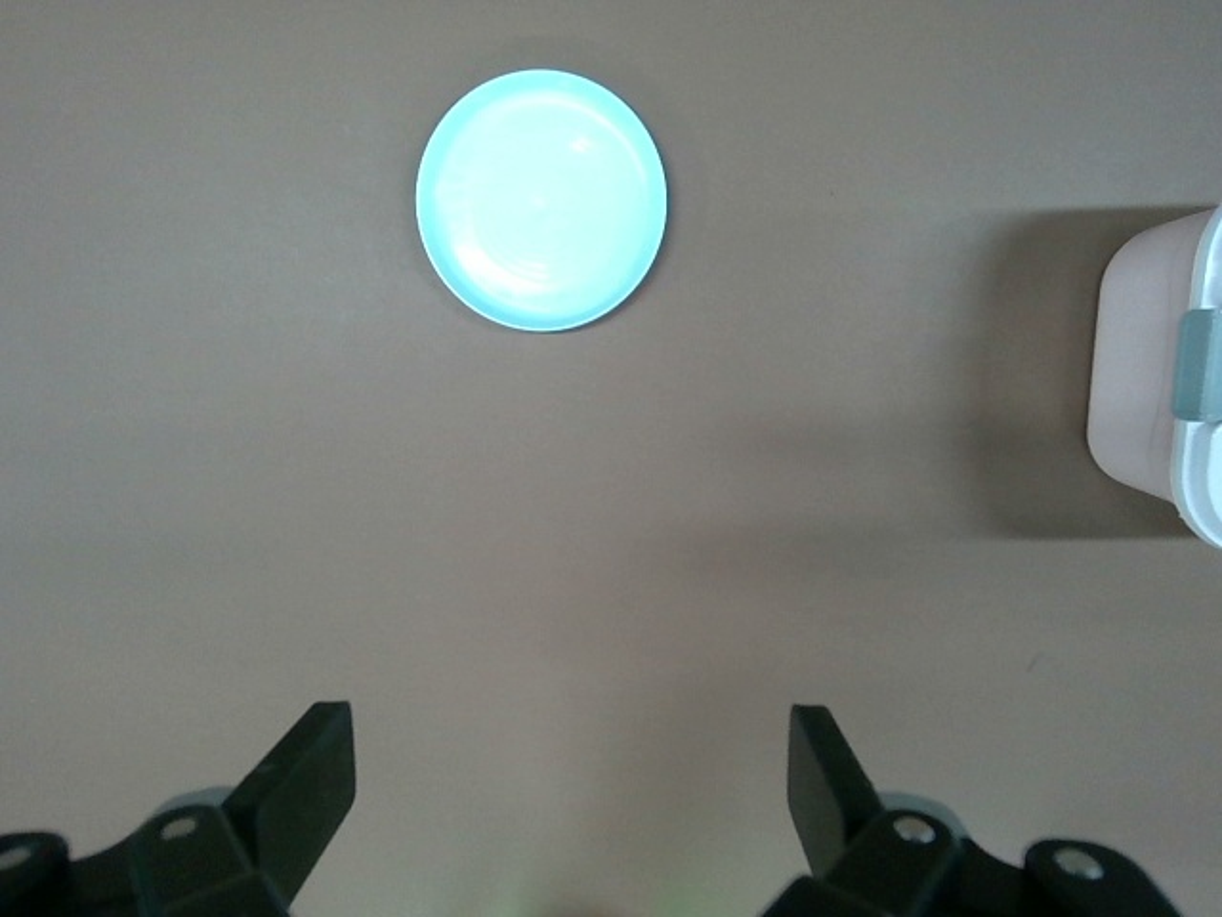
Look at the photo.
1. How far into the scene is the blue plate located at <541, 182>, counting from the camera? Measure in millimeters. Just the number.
555
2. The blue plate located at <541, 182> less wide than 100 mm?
Nope
